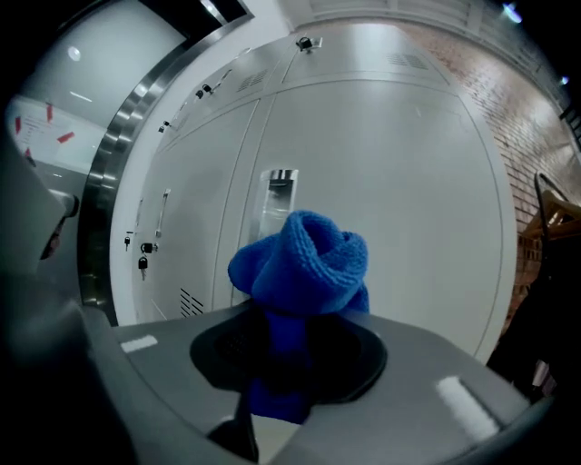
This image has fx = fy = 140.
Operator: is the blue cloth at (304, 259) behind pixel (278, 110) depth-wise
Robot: no
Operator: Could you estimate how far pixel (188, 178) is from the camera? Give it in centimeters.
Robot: roughly 20.3 centimeters
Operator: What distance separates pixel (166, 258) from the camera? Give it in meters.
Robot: roughly 0.205 meters
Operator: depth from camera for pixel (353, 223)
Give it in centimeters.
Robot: roughly 10.0 centimeters
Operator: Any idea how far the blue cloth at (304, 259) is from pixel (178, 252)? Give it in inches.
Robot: roughly 9.1 inches
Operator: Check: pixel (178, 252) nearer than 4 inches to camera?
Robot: no
